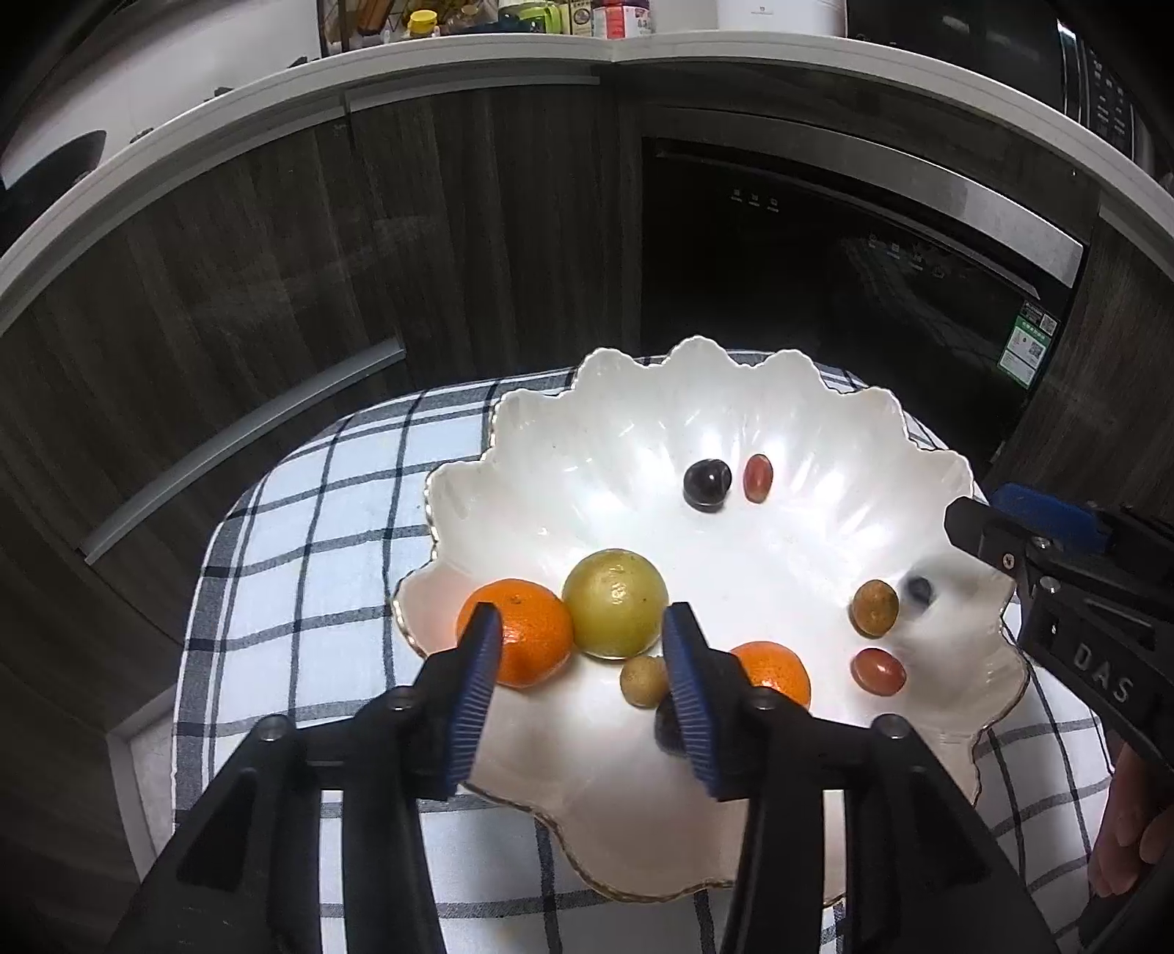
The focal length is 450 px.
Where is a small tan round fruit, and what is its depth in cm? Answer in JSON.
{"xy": [646, 674], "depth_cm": 17.7}
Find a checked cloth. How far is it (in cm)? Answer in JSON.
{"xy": [291, 627], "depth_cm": 21.5}
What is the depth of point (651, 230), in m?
0.608
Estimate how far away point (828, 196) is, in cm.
36.7
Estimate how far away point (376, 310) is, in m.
0.497
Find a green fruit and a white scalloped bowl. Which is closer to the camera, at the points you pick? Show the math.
Green fruit: at (613, 594), depth ≈ 17.8 cm
White scalloped bowl: at (580, 472), depth ≈ 25.5 cm
Compare the depths: 17.8 < 25.5
Closer to the camera: green fruit
